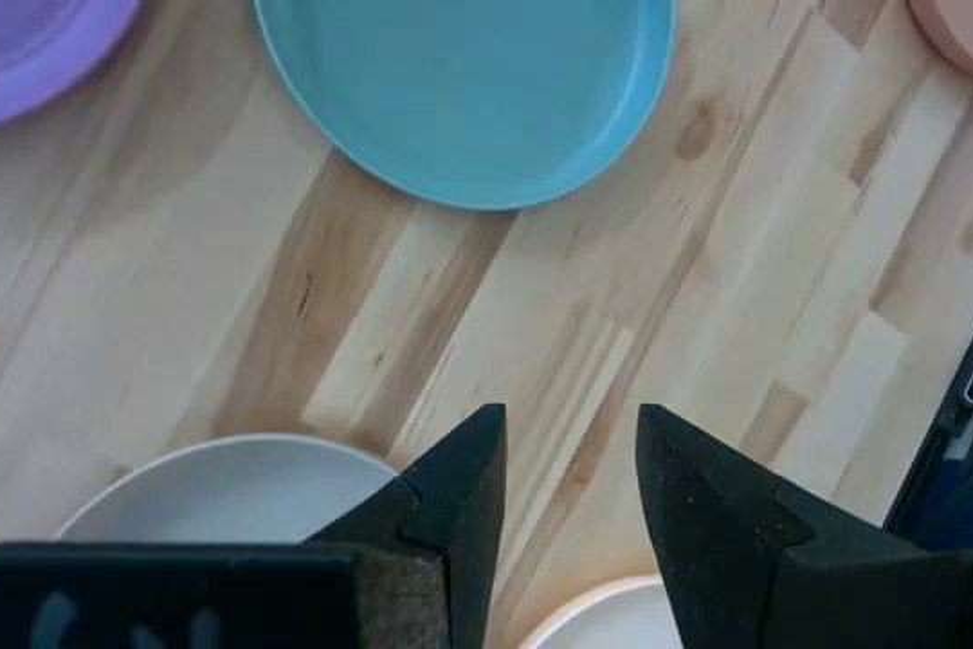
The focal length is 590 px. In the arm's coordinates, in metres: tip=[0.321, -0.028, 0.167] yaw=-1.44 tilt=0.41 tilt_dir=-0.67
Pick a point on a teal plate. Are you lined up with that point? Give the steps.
Teal plate: pixel (483, 98)
Spot straight below the gripper: (437, 347)
Error right in the picture ≈ 0.022 m
Error up in the picture ≈ 0.116 m
Picture right, in the arm's axes = (cos(yaw), sin(yaw)) = (cos(-1.44), sin(-1.44)) = (0.130, -0.991)
Picture up, in the arm's axes = (-sin(yaw), cos(yaw)) = (0.991, 0.130)
Move = error right × picture right + error up × picture up = 0.022 × (0.130, -0.991) + 0.116 × (0.991, 0.130) = (0.118, -0.007) m
Goal = tip + move = (0.321, -0.028) + (0.118, -0.007) = (0.439, -0.035) m
Length of the move = √(0.118² + (-0.007)²) = 0.118 m
Lined up (within 0.02 m)? 0.118 ≥ 0.02, so no
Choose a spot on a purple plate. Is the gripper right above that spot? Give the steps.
Purple plate: pixel (24, 44)
Spot straight below the gripper: (437, 347)
Error right in the picture ≈ -0.155 m
Error up in the picture ≈ 0.119 m
Picture right, in the arm's axes = (cos(yaw), sin(yaw)) = (cos(-1.44), sin(-1.44)) = (0.130, -0.991)
Picture up, in the arm's axes = (-sin(yaw), cos(yaw)) = (0.991, 0.130)
Move = error right × picture right + error up × picture up = -0.155 × (0.130, -0.991) + 0.119 × (0.991, 0.130) = (0.098, 0.169) m
Goal = tip + move = (0.321, -0.028) + (0.098, 0.169) = (0.419, 0.141) m
Length of the move = √(0.098² + 0.169²) = 0.195 m
Lined up (within 0.02 m)? 0.195 ≥ 0.02, so no
